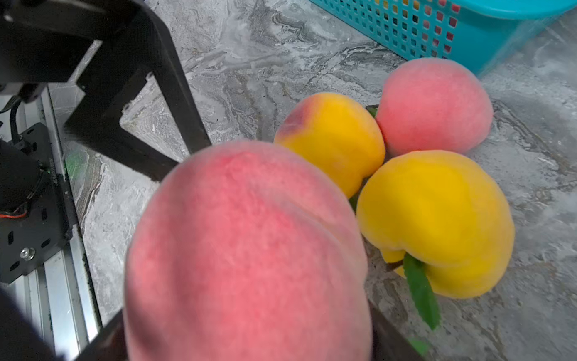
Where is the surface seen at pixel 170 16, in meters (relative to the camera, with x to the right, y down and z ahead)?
(-0.196, -0.252, 0.417)

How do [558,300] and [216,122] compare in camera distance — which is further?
[216,122]

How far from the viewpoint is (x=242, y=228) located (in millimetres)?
72

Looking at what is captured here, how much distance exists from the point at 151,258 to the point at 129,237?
22.6cm

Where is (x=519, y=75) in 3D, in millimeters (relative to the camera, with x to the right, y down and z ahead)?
(205, -90, 277)

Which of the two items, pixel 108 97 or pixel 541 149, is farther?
pixel 541 149

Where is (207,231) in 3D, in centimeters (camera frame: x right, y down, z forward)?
(-2.2, 1.2, 7.2)

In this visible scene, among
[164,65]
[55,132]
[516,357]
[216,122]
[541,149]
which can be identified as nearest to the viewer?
[164,65]

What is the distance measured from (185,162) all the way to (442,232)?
0.458ft

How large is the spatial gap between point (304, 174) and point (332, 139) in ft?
0.380

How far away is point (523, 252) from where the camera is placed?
218mm

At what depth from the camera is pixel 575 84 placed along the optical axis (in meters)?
0.264

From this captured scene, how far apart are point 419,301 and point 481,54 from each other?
0.594 feet

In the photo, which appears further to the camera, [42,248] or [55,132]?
[55,132]

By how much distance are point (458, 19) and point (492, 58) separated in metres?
0.043

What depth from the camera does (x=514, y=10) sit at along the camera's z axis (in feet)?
0.561

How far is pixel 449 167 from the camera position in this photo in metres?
0.170

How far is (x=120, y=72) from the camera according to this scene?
118 mm

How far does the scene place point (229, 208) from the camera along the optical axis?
0.241 ft

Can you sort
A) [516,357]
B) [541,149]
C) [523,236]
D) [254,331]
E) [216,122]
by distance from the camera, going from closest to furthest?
[254,331], [516,357], [523,236], [541,149], [216,122]

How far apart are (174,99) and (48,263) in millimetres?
256

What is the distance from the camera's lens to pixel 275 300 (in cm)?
6.7

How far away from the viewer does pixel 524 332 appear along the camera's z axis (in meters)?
0.200
